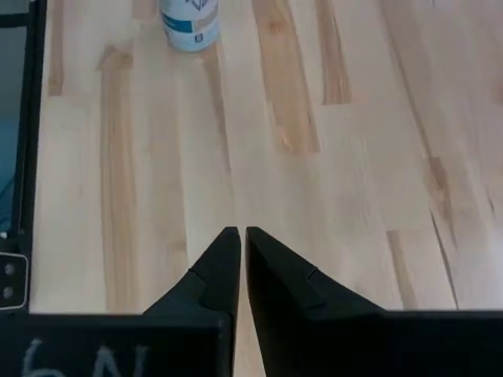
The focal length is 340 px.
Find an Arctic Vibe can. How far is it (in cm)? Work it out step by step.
Pixel: (181, 22)
Opposite edges: (163, 25), (218, 25)
Size in the image = 218 − 163 = 55 px
Real size ≈ 5.4 cm
Distance = focal length × real size ÷ size in the image = 340 × 5.4 ÷ 55 = 33.4 cm
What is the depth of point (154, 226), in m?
0.31
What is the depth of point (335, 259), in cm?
29.6
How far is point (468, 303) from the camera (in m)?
0.28
